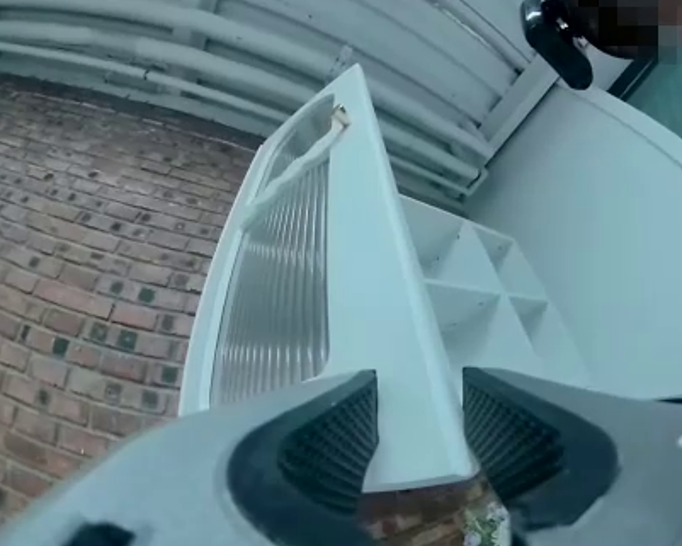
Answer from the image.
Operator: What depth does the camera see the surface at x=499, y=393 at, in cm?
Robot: Roughly 6.9cm from the viewpoint.
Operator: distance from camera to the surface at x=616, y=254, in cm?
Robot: The surface at x=616, y=254 sits about 66.8cm away.
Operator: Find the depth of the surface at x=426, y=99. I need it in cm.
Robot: Estimated at 132.0cm.
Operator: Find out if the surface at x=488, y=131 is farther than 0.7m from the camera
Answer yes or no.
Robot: yes
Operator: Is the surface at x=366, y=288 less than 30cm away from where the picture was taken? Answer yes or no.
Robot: yes
